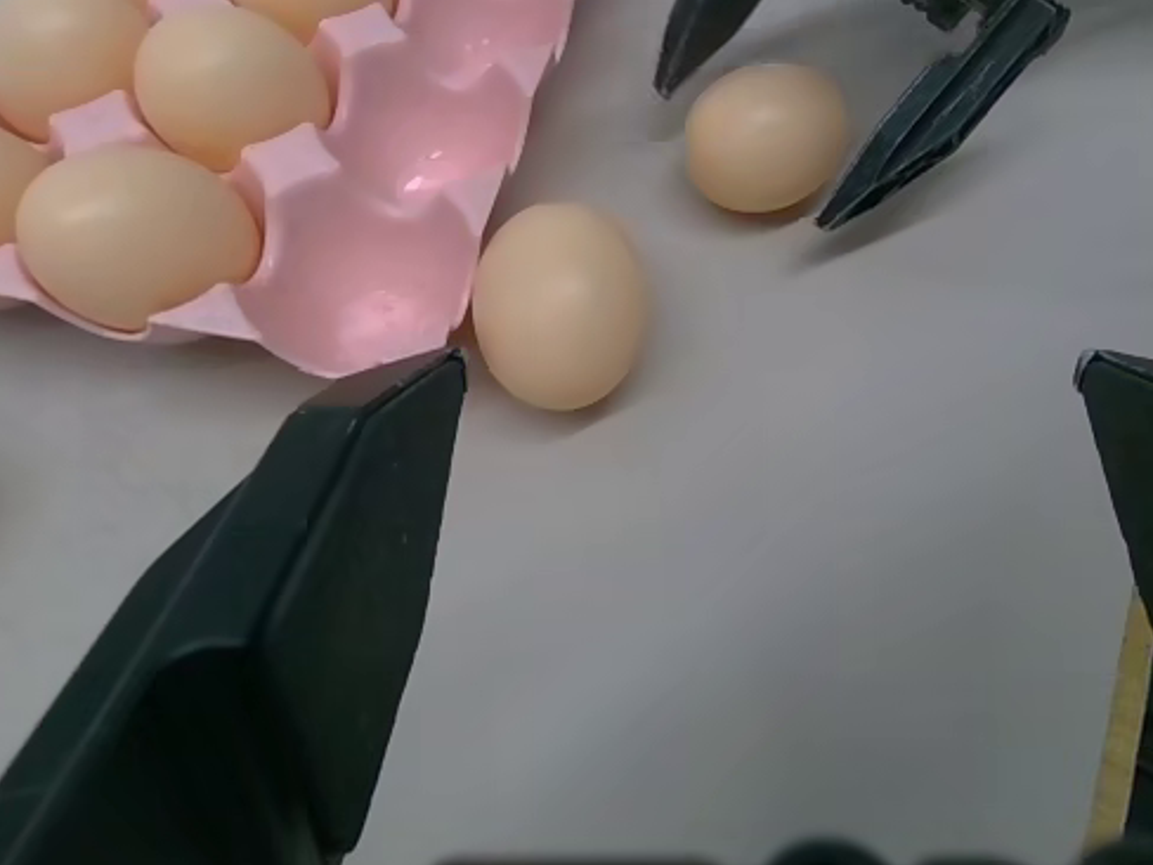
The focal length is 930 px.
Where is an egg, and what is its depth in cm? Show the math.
Position in the image: (561, 289)
Endpoints: (561, 204), (561, 410)
Size in the image = 410 - 204 = 206 px
Physical size ≈ 4.5 cm
Depth = focal length × physical size / size in the image = 930 × 4.5 / 206 = 20.3 cm
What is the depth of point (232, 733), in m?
0.060
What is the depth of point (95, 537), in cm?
17.9
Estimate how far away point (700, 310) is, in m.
0.228
